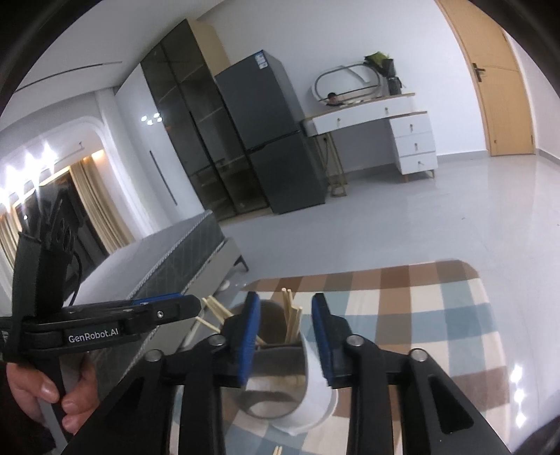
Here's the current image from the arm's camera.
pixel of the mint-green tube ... mint-green tube not found
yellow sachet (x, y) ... not in frame
camera range to pixel 195,184 ... 2.10 m
the dark fridge depth from viewpoint ... 1.51 m
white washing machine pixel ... not in view
